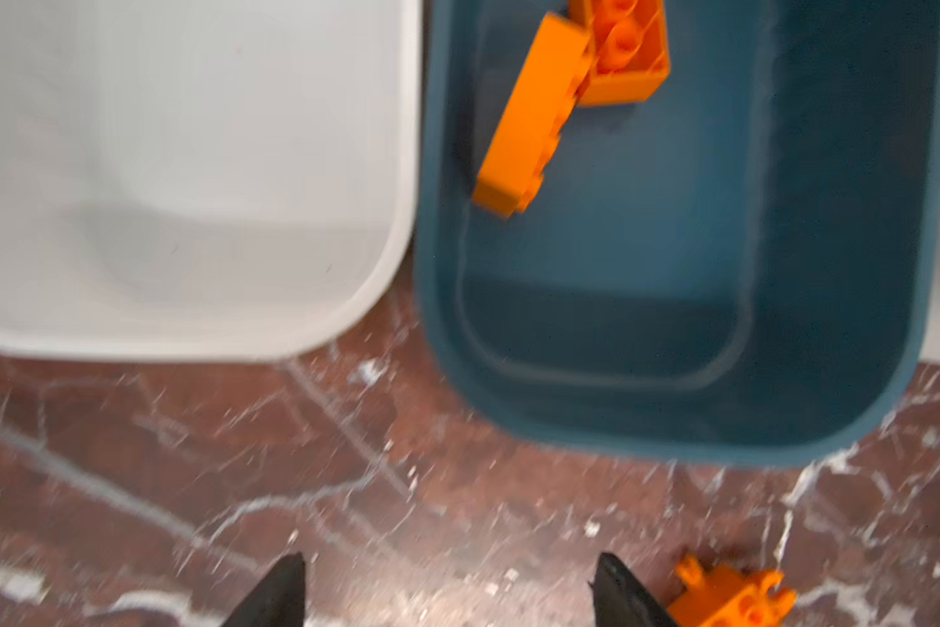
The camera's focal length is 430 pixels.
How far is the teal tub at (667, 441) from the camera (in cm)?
13.8
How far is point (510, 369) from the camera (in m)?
0.194
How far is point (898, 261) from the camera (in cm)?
14.6
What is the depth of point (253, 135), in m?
0.193
